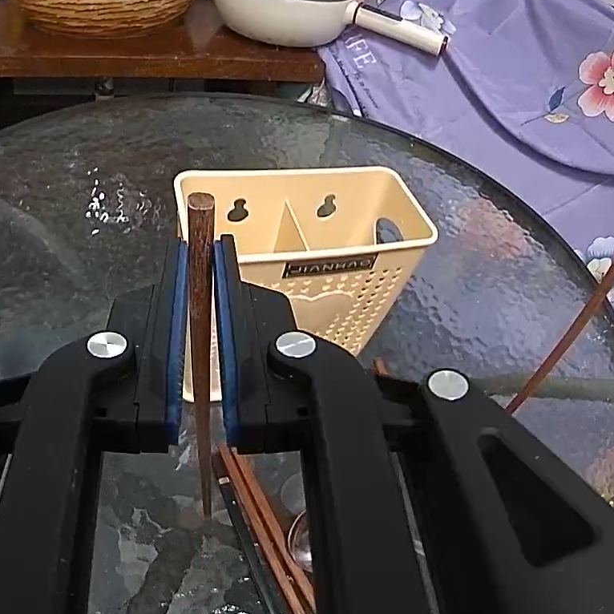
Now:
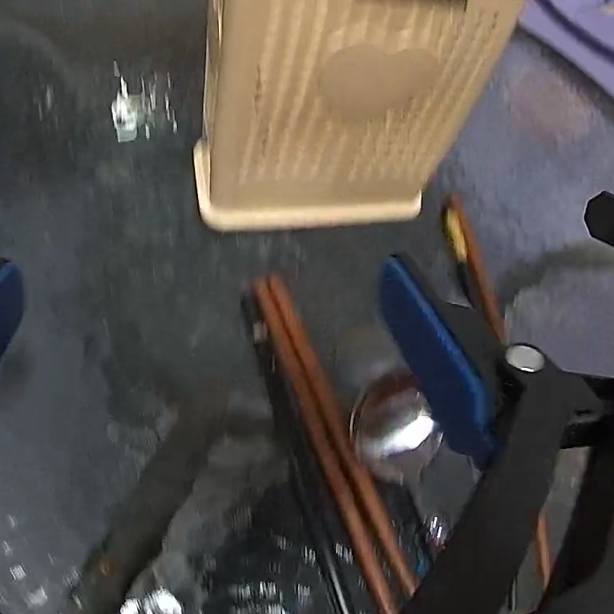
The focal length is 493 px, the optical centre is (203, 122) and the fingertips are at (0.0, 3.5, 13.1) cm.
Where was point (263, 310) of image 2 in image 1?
[227, 468]
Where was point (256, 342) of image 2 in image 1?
[223, 485]
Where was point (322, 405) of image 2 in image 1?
[269, 527]
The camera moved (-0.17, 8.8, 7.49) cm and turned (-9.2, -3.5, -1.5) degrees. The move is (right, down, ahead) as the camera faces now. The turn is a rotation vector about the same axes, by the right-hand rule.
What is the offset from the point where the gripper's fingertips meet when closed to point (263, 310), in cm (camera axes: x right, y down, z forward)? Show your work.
Same point in image 1: (227, 468)
Lens distortion: too large to triangulate
Estimated depth: about 21.7 cm
Right of the camera: about 2.8 cm
Down from the camera: about 8.8 cm
Offset = (right, down, depth) - fingertips = (2.8, 8.8, 21.7) - (0.0, 3.5, 13.1) = (2.8, 5.3, 8.6) cm
Between the fingers? no
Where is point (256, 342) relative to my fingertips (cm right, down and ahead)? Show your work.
Same point in image 1: (223, 485)
Lens distortion: too large to triangulate
Estimated depth: about 20.9 cm
Right of the camera: about 2.4 cm
Down from the camera: about 10.1 cm
Offset = (right, down, depth) - fingertips = (2.4, 10.1, 20.9) - (0.0, 3.5, 13.1) = (2.4, 6.6, 7.8) cm
Between the fingers? no
